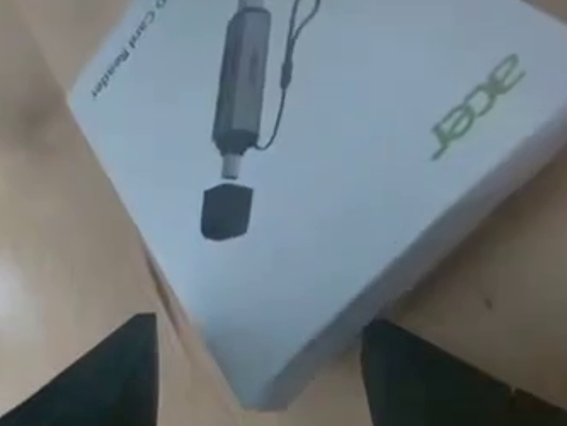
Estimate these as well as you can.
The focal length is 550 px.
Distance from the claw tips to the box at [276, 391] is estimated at 0.4 inches.
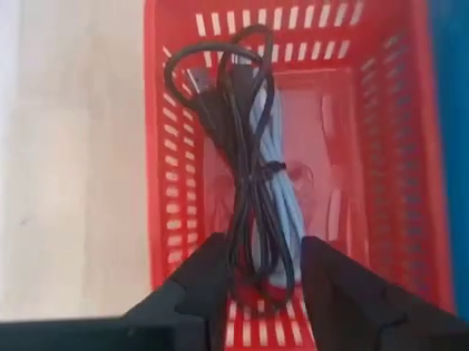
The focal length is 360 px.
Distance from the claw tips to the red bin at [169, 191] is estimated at 2.6 inches.
